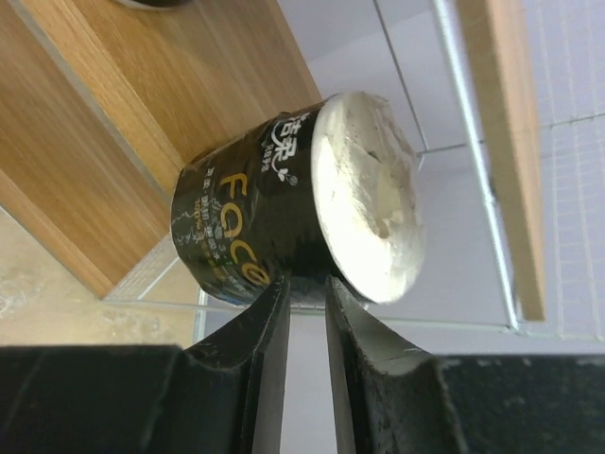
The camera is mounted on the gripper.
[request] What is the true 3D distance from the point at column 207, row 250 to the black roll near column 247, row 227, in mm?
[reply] 33mm
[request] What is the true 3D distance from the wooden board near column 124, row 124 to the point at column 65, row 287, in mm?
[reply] 275mm
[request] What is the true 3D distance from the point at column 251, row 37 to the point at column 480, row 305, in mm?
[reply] 296mm
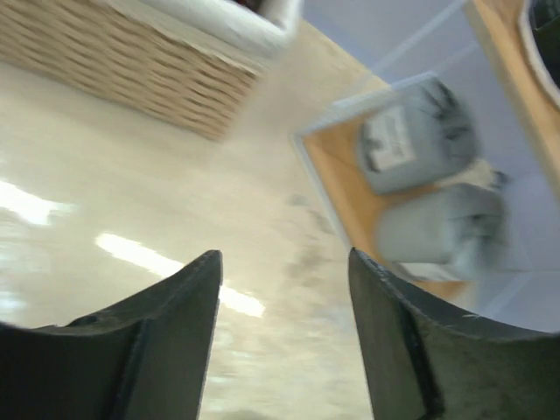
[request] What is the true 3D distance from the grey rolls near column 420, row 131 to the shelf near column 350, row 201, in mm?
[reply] 120mm
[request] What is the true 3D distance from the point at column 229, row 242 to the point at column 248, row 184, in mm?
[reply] 71mm
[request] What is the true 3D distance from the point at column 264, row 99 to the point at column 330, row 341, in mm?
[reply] 301mm
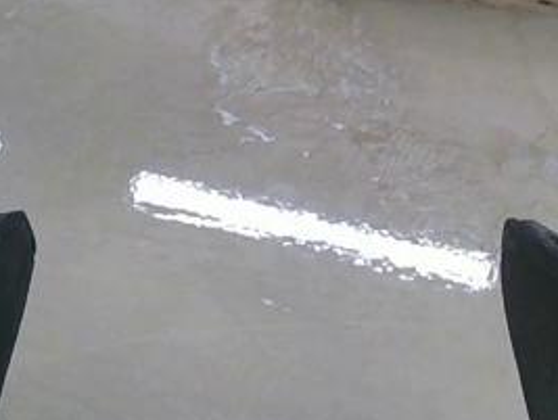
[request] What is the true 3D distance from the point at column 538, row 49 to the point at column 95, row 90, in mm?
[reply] 228mm
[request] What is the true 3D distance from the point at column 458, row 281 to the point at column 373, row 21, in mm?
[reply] 132mm
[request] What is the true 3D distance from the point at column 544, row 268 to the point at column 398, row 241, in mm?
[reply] 267mm
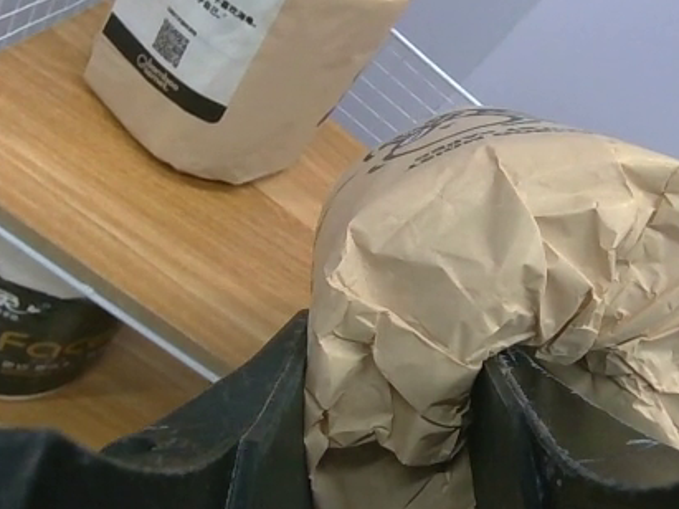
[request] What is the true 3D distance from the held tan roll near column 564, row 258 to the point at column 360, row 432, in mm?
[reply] 48mm
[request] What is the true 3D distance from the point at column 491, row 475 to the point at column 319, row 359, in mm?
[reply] 35mm
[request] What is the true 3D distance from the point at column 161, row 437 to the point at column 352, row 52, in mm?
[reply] 214mm
